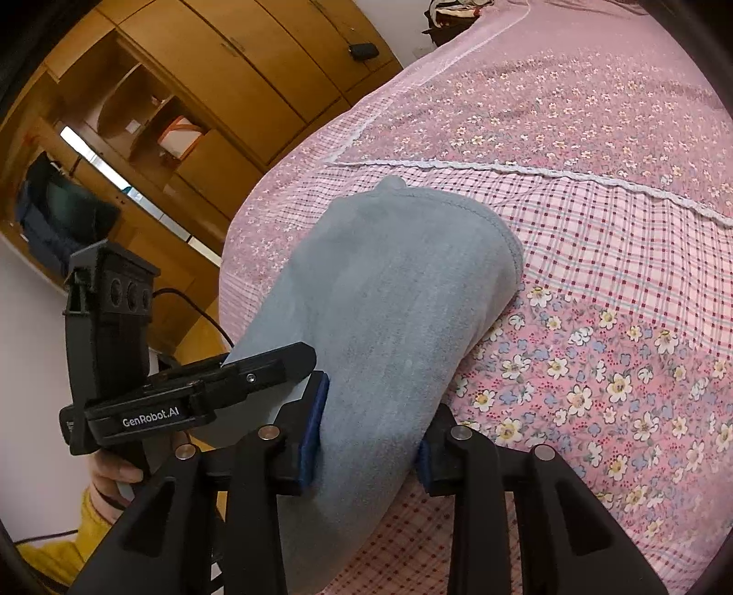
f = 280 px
sensor-to-point at [539, 186] distance ... 4.7 inches
distance from camera to the point at [427, 483] ... 2.6 inches
camera-to-point at [461, 105] distance ... 7.9 inches
extra camera distance the point at [153, 229] compared to the point at [492, 419] ... 45.6 inches
additional distance the point at [509, 305] beyond the point at [362, 489] ... 1.4 inches
